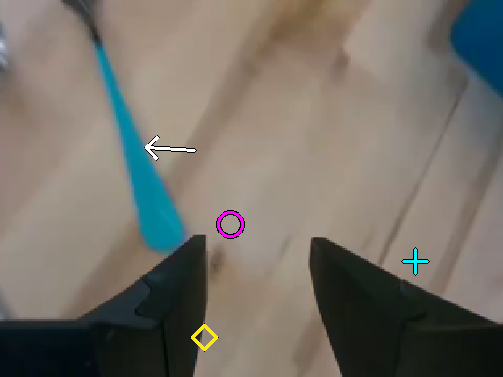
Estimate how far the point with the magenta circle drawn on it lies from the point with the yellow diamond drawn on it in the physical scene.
Looks like 5.8 cm.
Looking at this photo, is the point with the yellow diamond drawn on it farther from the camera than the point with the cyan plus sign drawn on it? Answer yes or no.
no
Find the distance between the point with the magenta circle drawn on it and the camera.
The depth is 18.1 cm.
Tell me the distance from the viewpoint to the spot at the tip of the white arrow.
17.6 cm from the camera.
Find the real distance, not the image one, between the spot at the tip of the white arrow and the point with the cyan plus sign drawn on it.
16.9 cm or so.
